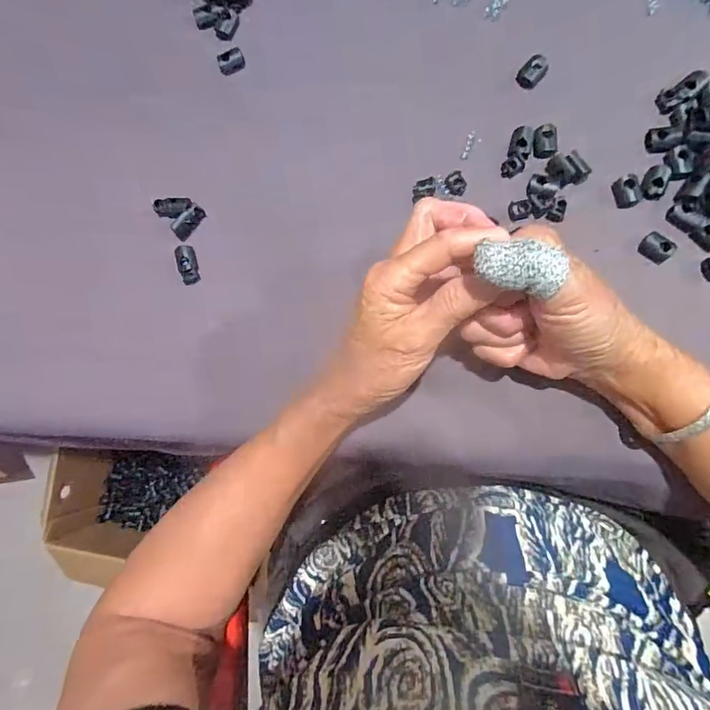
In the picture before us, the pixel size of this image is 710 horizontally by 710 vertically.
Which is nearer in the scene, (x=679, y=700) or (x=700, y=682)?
(x=679, y=700)

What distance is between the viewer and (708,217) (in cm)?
31.0

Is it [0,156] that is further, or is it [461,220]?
[0,156]

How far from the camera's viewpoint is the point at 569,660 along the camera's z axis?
224 mm

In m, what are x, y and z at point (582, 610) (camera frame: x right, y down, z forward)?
(0.131, 0.147, 0.262)

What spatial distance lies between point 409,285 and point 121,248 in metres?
0.33

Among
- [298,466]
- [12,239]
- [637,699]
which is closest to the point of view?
[637,699]

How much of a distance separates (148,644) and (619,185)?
16.45 inches

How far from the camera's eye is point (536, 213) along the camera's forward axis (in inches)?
12.80

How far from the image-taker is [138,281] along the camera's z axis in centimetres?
46.3

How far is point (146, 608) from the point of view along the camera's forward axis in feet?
0.95

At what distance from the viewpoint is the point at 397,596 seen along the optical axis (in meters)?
0.29

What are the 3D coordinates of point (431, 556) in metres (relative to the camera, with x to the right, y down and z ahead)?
(0.051, 0.134, 0.303)

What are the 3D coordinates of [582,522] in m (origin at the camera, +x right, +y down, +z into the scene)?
(0.164, 0.121, 0.330)

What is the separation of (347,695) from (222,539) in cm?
12.0

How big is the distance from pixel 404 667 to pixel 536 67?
1.286ft

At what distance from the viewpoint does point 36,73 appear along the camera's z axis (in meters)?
0.40

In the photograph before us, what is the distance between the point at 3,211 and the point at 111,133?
0.522 ft

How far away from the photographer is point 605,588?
0.935ft

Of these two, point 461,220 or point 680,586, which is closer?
point 461,220

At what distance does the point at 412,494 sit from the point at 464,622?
0.10 metres

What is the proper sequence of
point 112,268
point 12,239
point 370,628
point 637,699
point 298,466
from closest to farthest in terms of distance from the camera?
point 637,699, point 370,628, point 298,466, point 12,239, point 112,268

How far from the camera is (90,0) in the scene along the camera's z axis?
1.462ft
